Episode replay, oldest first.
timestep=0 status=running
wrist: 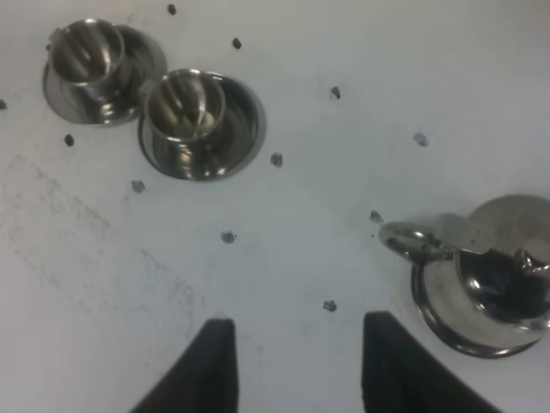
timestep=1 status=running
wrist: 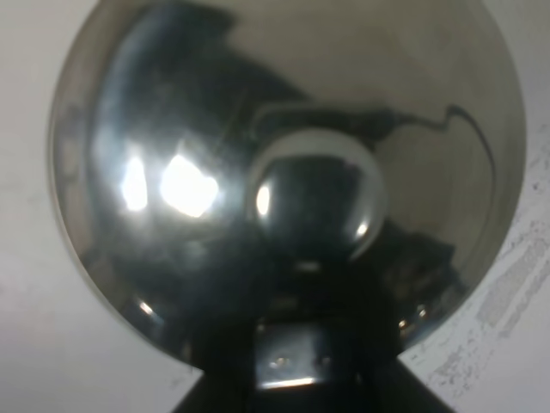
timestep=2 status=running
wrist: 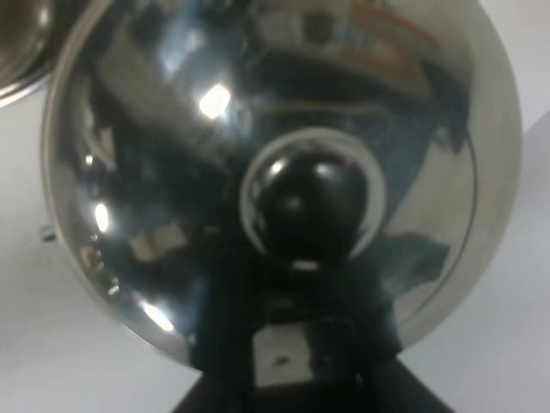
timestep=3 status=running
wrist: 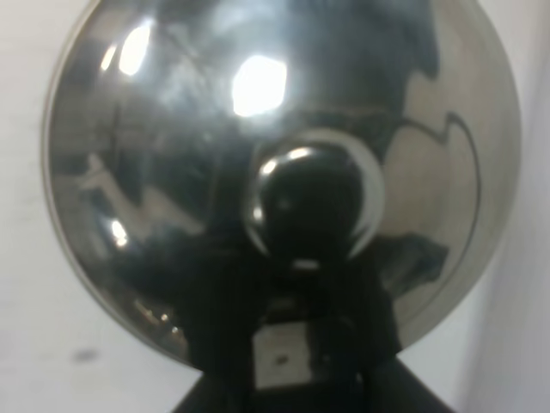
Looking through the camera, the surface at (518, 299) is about 49.5 cm away.
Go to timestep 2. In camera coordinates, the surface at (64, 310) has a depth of 23.7 cm.
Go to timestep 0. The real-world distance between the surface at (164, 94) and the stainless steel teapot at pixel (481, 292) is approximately 25.6 cm.
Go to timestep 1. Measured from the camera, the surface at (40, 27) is 26.0 cm away.
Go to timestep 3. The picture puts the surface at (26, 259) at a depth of 30.3 cm.
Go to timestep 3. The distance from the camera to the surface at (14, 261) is 30.0 cm.
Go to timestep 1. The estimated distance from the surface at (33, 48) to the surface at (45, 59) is 0.7 cm.
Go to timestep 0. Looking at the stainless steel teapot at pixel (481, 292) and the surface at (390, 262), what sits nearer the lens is the stainless steel teapot at pixel (481, 292).
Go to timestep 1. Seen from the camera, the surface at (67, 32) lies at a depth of 26.0 cm.
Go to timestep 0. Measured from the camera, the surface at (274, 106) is 41.7 cm away.
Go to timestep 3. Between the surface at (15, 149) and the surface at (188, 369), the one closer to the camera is the surface at (15, 149).
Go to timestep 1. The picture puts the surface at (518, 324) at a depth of 29.1 cm.
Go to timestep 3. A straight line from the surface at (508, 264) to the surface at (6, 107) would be 44.0 cm long.
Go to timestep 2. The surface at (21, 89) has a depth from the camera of 16.1 cm.
